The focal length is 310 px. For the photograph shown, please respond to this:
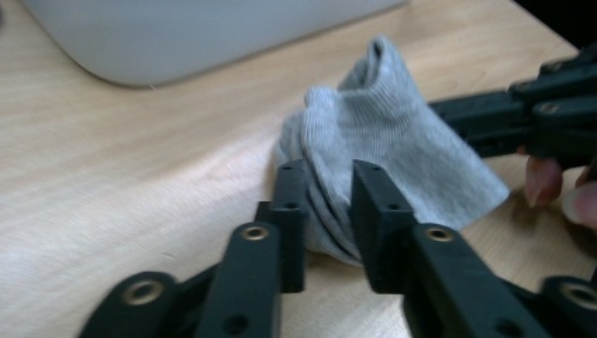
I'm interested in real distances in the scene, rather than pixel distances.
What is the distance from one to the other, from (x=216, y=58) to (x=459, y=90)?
0.582 feet

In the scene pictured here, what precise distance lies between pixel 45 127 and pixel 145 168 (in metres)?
0.038

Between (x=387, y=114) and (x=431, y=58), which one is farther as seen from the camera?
(x=431, y=58)

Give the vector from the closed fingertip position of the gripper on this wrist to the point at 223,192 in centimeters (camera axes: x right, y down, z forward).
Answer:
(-3.9, 0.2, 0.7)

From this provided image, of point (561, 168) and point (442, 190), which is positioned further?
point (561, 168)

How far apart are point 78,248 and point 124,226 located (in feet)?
0.046

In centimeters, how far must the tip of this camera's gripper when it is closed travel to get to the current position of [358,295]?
4.2

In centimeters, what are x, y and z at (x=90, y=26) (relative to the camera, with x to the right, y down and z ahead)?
(-7.2, -5.0, 10.6)

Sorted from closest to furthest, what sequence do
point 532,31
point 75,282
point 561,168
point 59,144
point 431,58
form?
point 75,282, point 59,144, point 561,168, point 431,58, point 532,31

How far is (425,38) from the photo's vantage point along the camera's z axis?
0.841 ft

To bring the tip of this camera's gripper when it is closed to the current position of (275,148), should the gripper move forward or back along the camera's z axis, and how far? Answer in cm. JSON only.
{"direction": "forward", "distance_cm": 2.2}

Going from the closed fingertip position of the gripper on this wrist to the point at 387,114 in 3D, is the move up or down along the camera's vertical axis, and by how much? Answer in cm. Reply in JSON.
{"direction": "up", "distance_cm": 2.6}

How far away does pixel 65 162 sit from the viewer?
10.7 centimetres

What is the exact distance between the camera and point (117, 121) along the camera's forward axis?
0.122m

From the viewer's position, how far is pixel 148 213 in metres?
0.106

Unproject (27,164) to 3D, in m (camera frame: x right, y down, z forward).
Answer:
(-0.092, -0.002, 0.103)

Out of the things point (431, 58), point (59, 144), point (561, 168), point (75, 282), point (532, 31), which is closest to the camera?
point (75, 282)

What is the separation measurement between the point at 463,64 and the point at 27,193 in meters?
0.291

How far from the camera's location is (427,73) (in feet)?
0.735

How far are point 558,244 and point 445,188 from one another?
0.121m

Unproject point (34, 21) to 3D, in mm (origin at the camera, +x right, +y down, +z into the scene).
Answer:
(-118, -66, 136)

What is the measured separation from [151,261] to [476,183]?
107 millimetres

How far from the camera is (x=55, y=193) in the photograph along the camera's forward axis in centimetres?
10.0

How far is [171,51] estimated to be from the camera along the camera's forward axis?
125mm

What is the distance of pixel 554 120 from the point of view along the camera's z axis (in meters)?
0.110

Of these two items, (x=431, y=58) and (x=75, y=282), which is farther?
(x=431, y=58)

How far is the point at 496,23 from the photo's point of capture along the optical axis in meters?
0.338
